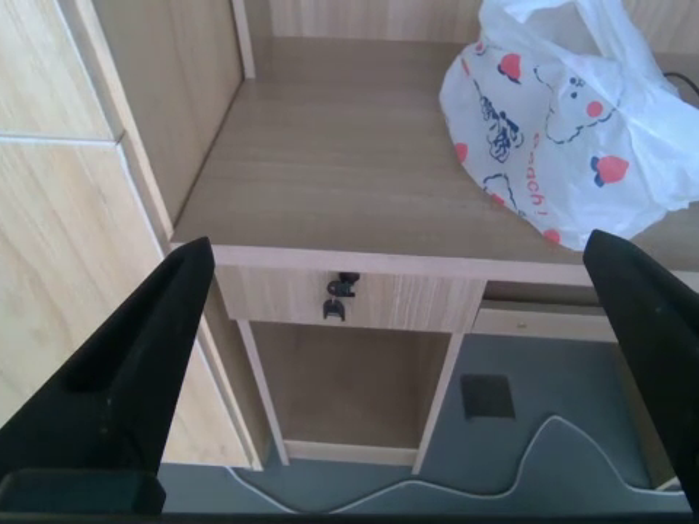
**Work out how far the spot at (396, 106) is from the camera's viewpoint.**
The depth is 24.0 in.

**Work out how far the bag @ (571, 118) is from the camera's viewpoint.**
The depth is 14.5 in.

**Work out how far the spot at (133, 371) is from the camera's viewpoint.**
The depth is 3.4 in.

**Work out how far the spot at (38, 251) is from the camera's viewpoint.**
The depth is 18.8 in.

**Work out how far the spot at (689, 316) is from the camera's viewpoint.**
The depth is 3.7 in.

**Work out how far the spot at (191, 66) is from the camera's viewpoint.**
The depth is 19.3 in.

